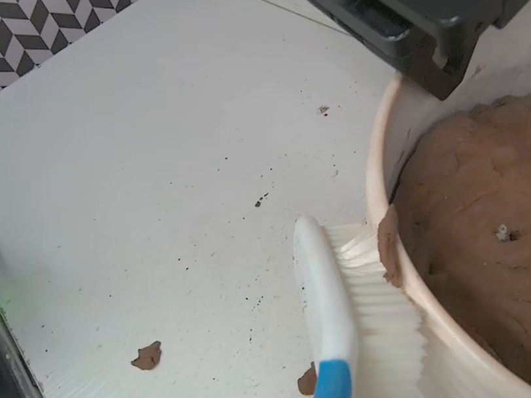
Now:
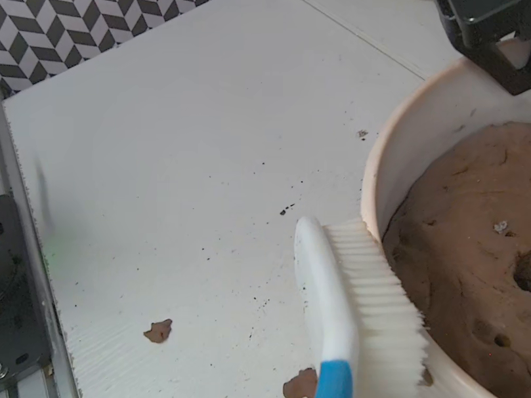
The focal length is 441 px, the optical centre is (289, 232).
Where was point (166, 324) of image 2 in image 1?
[154, 347]
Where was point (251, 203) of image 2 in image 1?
[221, 200]
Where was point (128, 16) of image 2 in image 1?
[45, 33]
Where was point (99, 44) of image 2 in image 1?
[16, 69]
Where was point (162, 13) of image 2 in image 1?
[81, 25]
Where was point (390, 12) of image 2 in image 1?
out of view
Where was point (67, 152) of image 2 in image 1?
[4, 187]
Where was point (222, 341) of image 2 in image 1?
[219, 350]
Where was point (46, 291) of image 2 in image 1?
[9, 342]
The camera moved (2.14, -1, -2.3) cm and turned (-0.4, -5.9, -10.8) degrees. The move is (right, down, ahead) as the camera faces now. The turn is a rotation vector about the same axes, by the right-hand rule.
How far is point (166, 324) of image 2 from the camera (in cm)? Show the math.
Same point in image 1: (154, 347)
Lens distortion: small, but non-square pixels can throw off triangulation
Depth by eye ≈ 35.5 cm
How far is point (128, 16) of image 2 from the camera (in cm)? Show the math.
Same point in image 1: (45, 33)
Lens distortion: small, but non-square pixels can throw off triangulation
Depth by eye ≈ 59.1 cm
